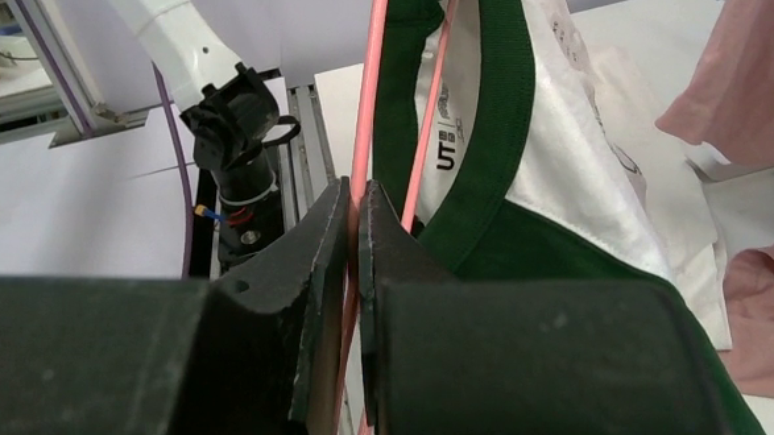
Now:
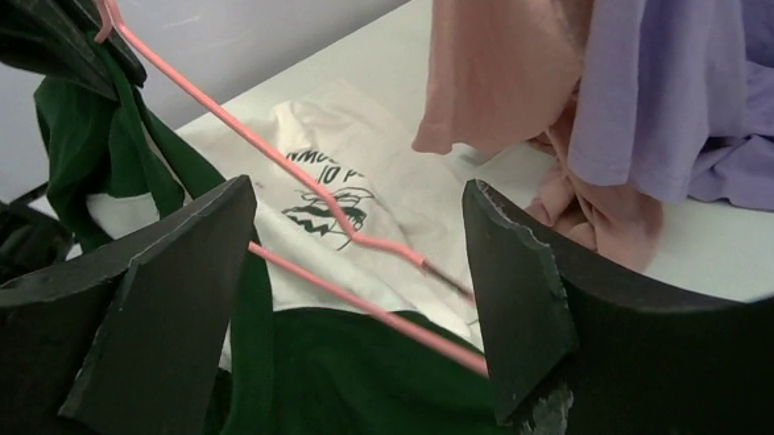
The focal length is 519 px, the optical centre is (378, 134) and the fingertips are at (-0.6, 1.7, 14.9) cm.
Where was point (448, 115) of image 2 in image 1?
[716, 99]
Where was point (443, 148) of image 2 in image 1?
[693, 137]
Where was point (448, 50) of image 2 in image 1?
[750, 18]
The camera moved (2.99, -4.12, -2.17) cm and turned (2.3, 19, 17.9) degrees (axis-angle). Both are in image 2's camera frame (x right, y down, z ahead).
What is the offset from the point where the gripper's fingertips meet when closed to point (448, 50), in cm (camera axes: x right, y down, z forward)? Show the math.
Same point in image 1: (750, 18)
Lens distortion: small
Corrected for the turn = (750, 18) rotated by (-2.3, -19, -17.9) degrees = (493, -14)
Disparity in y = -14 − 50 = -64 px
Pixels from centre = -14 − 134 = -148 px
Depth = (focal length × move down − pixels from centre × move ahead) ÷ disparity = (519 × (-4.12) − (-148) × (-2.17)) ÷ (-64) = (-2138.28 − 321.16) ÷ (-64) = -2459.44 ÷ (-64) = 38.4 cm
Right of the camera = (x − centre x) × depth ÷ focal length = (448 − 378) × 38.4 ÷ 519 = 5.2 cm
Down from the camera = (y − centre y) × depth ÷ focal length = (50 − 134) × 38.4 ÷ 519 = -6.2 cm
From the fingertips = (right, down, depth) − fingertips = (5.2, -6.2, 38.4) − (-0.6, 1.7, 14.9) = (5.8, -7.9, 23.5) cm
Between the fingers? no
